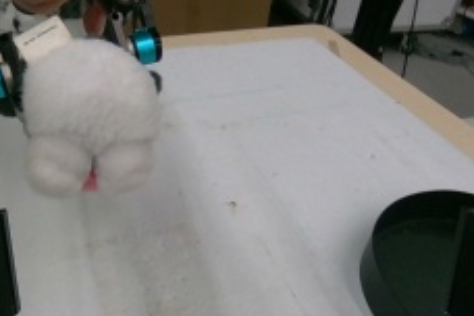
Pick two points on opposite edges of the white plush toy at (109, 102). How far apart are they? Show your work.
Actual size ≈ 4.4 cm
Opposite edges: (21, 108), (158, 100)
Size in the image = √((158 - 21)² + (108 - 100)²) = 137 px
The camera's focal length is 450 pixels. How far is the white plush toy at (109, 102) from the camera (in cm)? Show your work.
Distance = focal length · actual size / size in the image = 450 · 4.4 / 137 = 14.5 cm
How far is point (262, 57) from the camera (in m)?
0.576
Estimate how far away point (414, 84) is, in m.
1.989
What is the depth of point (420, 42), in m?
2.356
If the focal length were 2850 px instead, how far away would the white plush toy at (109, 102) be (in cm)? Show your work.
Distance = focal length · actual size / size in the image = 2850 · 4.4 / 137 = 91.5 cm
